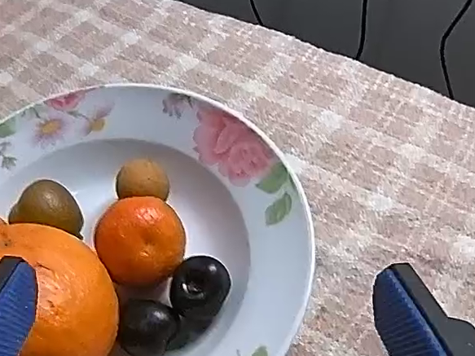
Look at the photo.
<question>Panning which way, left or right, would be sensible if you want the tangerine @ x=141, y=230 centred in the shot?
a: left
b: right</question>
<answer>a</answer>
<question>Rotating the picture 90 degrees counterclockwise, which would sit farther right, the dark round fruit @ x=200, y=286 or the tangerine @ x=141, y=230?
a: the dark round fruit
b: the tangerine</question>
<answer>a</answer>
<question>Suppose the image is mirrored top-to-bottom; is the tangerine @ x=141, y=230 then positioned higher in it than the small dark wrinkled fruit @ x=146, y=326?
a: yes
b: no</question>
<answer>b</answer>
